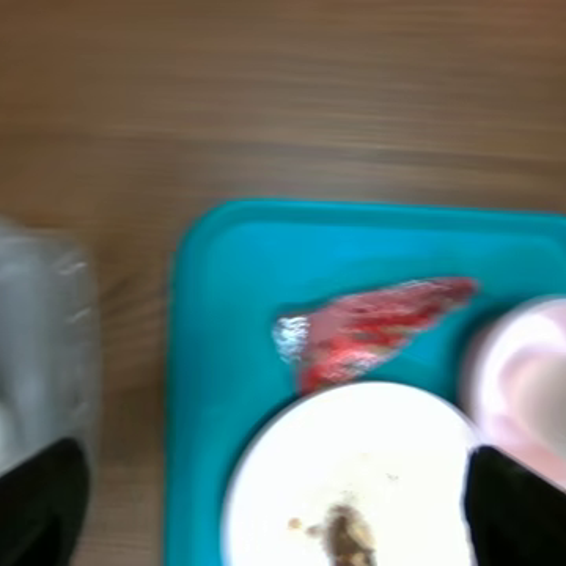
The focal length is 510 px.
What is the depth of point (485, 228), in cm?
35.5
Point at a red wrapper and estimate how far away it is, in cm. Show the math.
Pixel: (341, 338)
Endpoints: (287, 358), (469, 297)
Size in pixels = √((469 - 287)² + (358 - 297)²) = 192 px
True size ≈ 13.1 cm
Distance from the camera = focal length × true size / size in pixels = 510 × 13.1 / 192 = 34.8 cm
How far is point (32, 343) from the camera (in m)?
0.321
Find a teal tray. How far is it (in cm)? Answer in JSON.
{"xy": [274, 253], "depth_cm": 33.8}
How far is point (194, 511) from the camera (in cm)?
33.2
